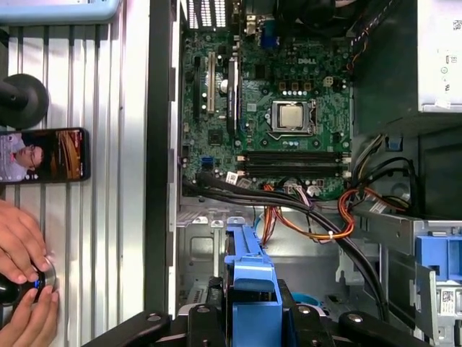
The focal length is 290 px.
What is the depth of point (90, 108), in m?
0.432
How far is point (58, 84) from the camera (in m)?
0.432
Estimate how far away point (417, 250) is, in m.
0.263
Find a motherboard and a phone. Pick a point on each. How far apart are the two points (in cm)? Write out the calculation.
Motherboard: pixel (267, 100), depth ≈ 41.3 cm
Phone: pixel (47, 155), depth ≈ 41.6 cm
Difference in the image plane ≈ 33.3 cm
Depth difference = 41.6 − 41.3 = 0.3 cm
Total distance = √(difference in the image plane² + depth difference²) = √(33.3² + 0.3²) = 33.3 cm
